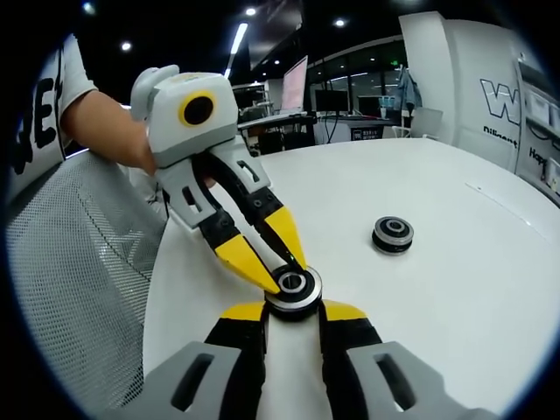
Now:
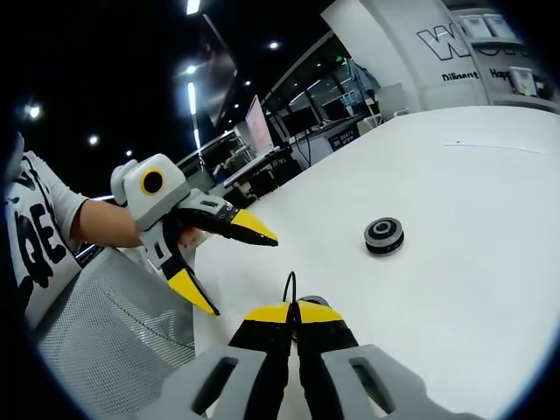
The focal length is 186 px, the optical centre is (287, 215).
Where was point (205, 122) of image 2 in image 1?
[241, 65]
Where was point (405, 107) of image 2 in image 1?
[436, 134]
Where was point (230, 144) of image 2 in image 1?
[255, 95]
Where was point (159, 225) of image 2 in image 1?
moved
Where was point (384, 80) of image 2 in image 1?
[428, 102]
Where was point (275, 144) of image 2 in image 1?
[304, 109]
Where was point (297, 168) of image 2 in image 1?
[311, 140]
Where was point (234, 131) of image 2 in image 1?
[263, 85]
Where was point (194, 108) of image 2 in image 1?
[236, 49]
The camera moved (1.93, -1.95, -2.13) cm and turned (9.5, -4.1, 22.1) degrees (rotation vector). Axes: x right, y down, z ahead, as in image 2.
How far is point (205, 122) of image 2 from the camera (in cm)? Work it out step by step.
In image 1: (241, 65)
Lens distortion: too large to triangulate
Estimated depth ≈ 389.1 cm
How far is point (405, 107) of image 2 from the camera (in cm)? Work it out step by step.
In image 1: (436, 134)
Lens distortion: too large to triangulate
Estimated depth ≈ 152.6 cm
